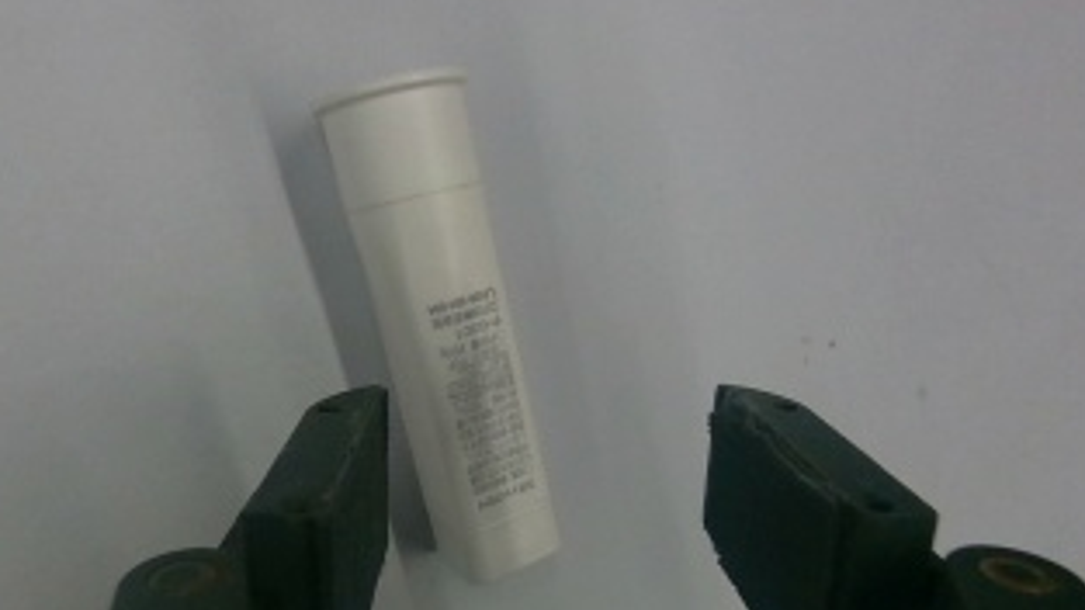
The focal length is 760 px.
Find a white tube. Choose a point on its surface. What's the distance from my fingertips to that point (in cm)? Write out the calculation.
Where the fingertips would meet: at (540, 444), depth ≈ 11.2 cm
White tube: at (396, 133), depth ≈ 11.6 cm
Forward = object depth − fingertip depth = 11.6 − 11.2 = 0.4 cm
Right of the fingertips ≈ -2.2 cm
Down from the fingertips ≈ -4.8 cm
Distance = √(forward² + right² + down²) = √(0.4² + (-2.2)² + (-4.8)²) = 5.3 cm
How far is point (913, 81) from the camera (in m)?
0.196
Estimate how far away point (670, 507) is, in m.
0.180
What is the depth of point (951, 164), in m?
0.206
